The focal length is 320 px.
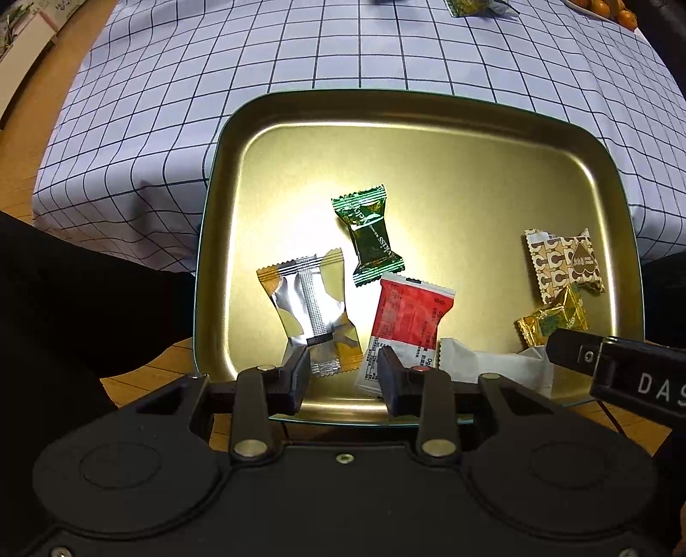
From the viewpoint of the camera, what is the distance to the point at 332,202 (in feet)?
0.61

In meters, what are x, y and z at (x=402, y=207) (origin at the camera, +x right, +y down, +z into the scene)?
(0.037, -0.047, 0.203)

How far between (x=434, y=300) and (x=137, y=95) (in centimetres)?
36.5

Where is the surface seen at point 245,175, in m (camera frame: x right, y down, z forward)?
(-0.070, -0.072, 0.207)

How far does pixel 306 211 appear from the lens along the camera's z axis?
20.3 centimetres

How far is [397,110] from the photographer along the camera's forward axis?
0.20 meters

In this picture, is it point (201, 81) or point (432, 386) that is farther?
point (201, 81)

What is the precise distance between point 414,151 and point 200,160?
16.3 centimetres

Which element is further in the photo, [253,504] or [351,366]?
[351,366]

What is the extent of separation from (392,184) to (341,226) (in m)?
0.04

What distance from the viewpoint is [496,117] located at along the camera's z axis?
194 mm

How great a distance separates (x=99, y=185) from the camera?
23.3cm

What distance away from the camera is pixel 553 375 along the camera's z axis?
166 millimetres

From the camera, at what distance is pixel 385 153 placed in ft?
0.68

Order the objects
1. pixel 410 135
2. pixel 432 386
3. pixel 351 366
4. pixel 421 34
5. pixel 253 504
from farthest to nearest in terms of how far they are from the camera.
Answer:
pixel 421 34, pixel 410 135, pixel 351 366, pixel 432 386, pixel 253 504

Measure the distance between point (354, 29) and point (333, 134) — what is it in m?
0.16

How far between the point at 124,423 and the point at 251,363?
0.435 ft

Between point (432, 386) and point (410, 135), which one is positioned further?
point (410, 135)

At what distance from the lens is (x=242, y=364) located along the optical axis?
189 mm

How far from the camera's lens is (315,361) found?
0.601 ft

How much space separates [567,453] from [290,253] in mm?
180

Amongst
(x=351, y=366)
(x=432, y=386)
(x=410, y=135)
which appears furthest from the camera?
(x=410, y=135)

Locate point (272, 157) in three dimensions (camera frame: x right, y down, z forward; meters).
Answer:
(-0.052, -0.085, 0.209)
